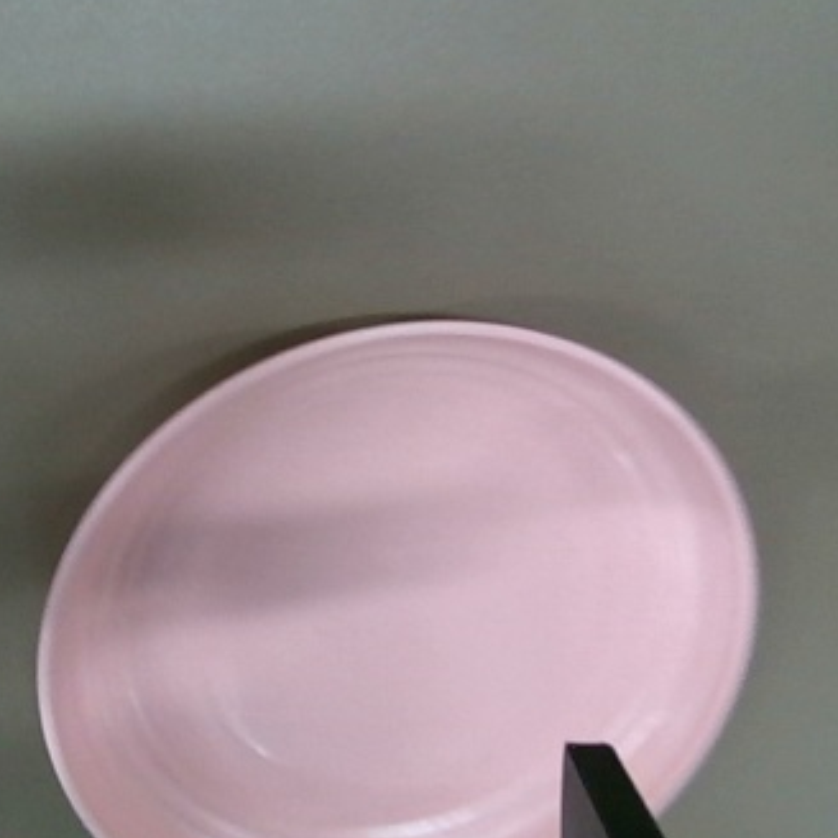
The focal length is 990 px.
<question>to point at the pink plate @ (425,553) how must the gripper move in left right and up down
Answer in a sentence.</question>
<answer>Go 3.5 centimeters to the right and 0.7 centimeters up.</answer>
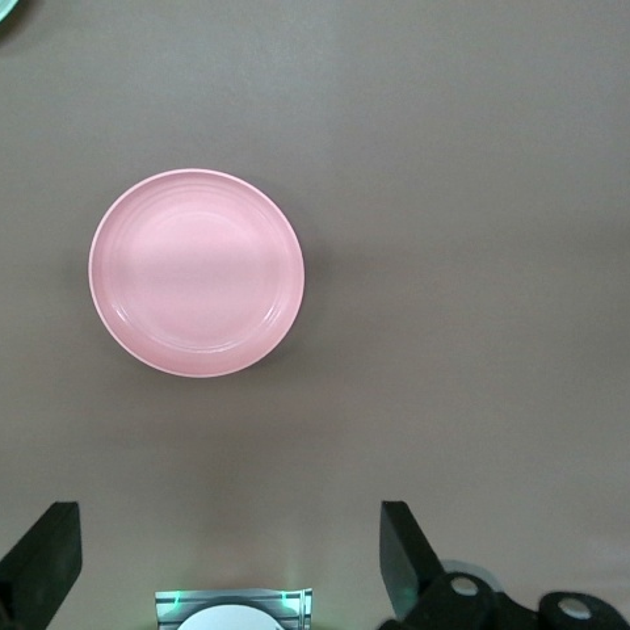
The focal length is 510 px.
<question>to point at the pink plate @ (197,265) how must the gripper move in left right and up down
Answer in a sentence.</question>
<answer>Go 5.3 centimeters to the left and 8.6 centimeters up.</answer>
